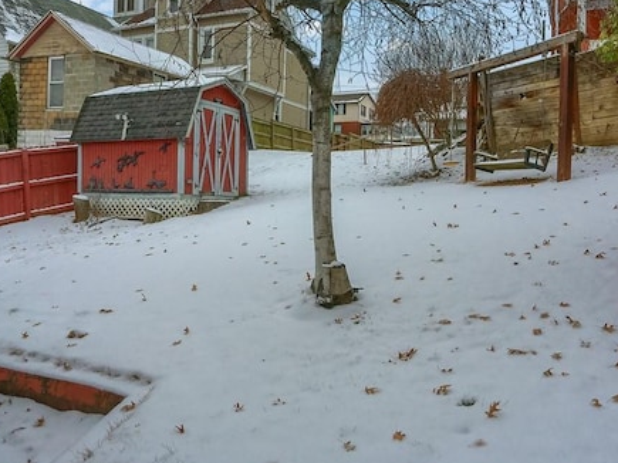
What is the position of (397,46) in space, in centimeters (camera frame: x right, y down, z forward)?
(113, -237, 654)

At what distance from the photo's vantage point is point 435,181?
10691 mm

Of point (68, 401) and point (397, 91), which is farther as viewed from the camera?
point (397, 91)

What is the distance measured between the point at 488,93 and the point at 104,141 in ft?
27.1

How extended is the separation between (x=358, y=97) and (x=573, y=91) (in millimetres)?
34823

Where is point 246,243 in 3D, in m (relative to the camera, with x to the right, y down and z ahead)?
(-0.87, 0.17, 7.48)

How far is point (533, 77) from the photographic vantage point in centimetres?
999

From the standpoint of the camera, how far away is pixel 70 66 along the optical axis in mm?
17173

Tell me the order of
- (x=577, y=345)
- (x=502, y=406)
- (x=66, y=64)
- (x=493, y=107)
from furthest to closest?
(x=66, y=64), (x=493, y=107), (x=577, y=345), (x=502, y=406)

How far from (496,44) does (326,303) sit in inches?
134

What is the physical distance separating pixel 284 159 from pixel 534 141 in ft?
29.7

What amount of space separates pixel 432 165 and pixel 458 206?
13.9 ft

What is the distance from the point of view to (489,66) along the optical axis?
884cm

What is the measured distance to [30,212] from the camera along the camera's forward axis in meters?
12.0

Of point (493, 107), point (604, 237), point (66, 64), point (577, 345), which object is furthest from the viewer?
point (66, 64)

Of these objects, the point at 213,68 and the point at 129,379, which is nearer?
the point at 129,379

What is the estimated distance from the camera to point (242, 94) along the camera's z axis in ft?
40.1

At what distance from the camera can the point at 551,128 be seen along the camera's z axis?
998cm

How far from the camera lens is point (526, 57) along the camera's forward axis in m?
8.44

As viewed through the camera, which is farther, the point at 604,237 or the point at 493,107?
the point at 493,107

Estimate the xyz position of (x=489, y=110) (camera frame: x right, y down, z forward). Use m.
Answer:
(3.83, -2.58, 10.76)

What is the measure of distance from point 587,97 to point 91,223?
1026 cm

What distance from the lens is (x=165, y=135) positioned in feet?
35.5
